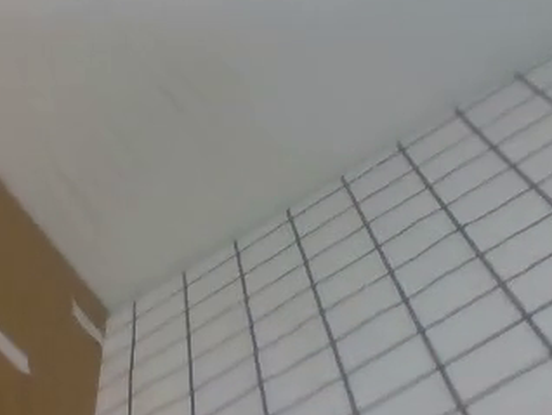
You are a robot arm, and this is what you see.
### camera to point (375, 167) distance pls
77.2 centimeters.

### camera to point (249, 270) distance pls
74.7 centimeters.

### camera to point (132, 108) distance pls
76.4 centimeters.

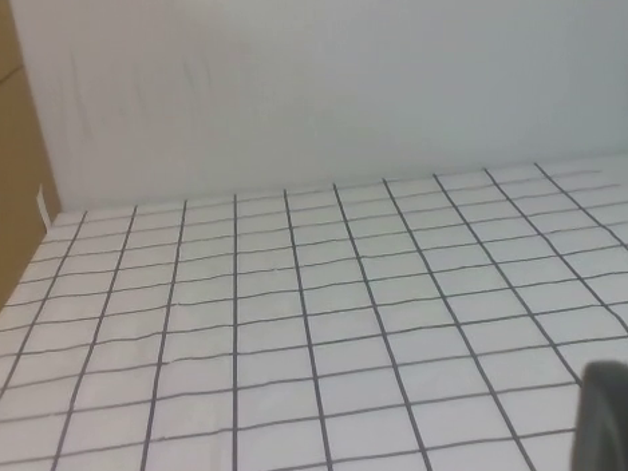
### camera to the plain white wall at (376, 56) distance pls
73.9 centimeters.

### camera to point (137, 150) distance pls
77.4 centimeters.

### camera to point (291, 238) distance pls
67.1 centimeters.

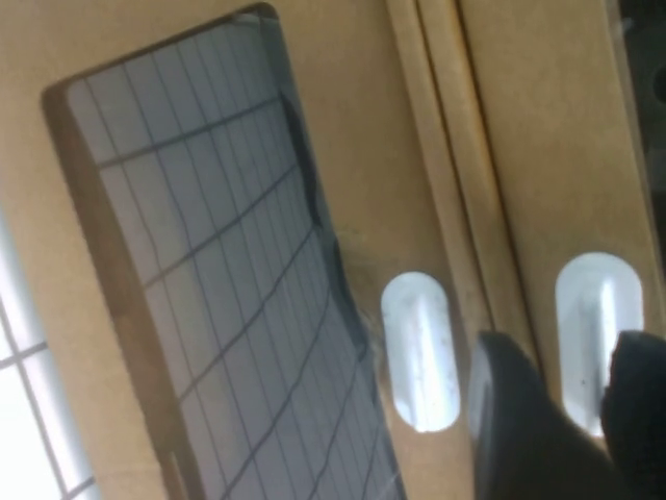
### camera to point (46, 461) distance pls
19.7 centimeters.

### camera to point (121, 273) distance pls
18.3 centimeters.

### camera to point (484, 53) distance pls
13.0 centimeters.

